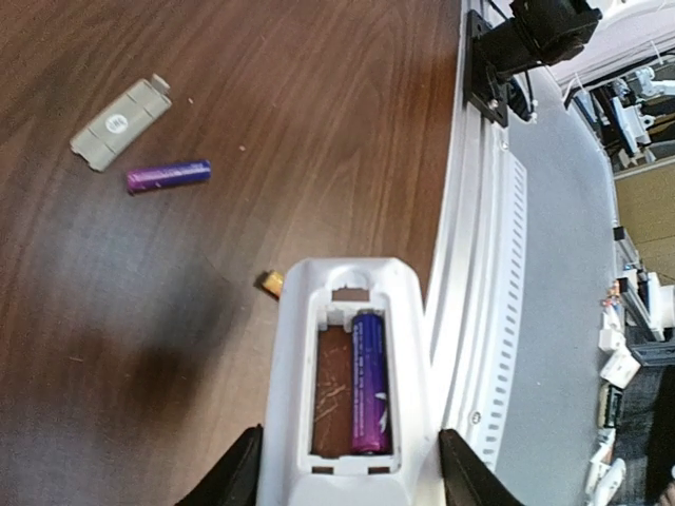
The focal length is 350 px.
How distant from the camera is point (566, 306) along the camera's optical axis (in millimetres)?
382

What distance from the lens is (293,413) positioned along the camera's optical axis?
86mm

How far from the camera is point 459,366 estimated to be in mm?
256

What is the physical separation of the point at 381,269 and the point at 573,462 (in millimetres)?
469

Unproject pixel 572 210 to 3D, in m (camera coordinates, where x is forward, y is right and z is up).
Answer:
(0.443, 0.329, 0.078)

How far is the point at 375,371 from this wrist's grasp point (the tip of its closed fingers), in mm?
24

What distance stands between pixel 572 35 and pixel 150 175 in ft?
1.273

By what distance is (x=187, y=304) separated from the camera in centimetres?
16.0

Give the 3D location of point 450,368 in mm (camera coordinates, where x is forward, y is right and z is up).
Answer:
(251, 78, -79)

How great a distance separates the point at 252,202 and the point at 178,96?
0.253 ft

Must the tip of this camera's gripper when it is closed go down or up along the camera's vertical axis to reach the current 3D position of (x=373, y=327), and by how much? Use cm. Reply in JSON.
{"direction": "up", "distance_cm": 3.4}

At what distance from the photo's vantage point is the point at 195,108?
0.175m

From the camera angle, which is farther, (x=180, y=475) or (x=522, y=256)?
(x=522, y=256)

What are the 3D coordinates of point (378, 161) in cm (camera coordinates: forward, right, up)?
(24.4, 2.2, 7.2)

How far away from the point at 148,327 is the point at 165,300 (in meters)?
0.015

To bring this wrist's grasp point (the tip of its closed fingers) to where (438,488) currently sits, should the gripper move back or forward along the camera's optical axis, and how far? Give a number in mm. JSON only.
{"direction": "back", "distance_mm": 18}

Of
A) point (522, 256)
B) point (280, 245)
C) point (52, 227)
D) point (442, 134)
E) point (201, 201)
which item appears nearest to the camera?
point (52, 227)

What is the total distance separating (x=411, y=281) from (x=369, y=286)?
1.5 centimetres

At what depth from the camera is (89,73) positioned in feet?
0.462

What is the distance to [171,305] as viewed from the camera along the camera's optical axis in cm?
15.6

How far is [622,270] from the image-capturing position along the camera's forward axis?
584 mm

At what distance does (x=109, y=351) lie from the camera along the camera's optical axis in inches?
5.33

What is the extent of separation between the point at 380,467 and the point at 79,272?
5.92 inches

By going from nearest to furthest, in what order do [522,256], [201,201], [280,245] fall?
[201,201]
[280,245]
[522,256]

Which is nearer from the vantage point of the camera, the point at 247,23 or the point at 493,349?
the point at 247,23

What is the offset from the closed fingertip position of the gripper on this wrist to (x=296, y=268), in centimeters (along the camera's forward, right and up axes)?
(3.0, -1.8, 5.1)

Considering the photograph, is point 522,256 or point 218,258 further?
point 522,256
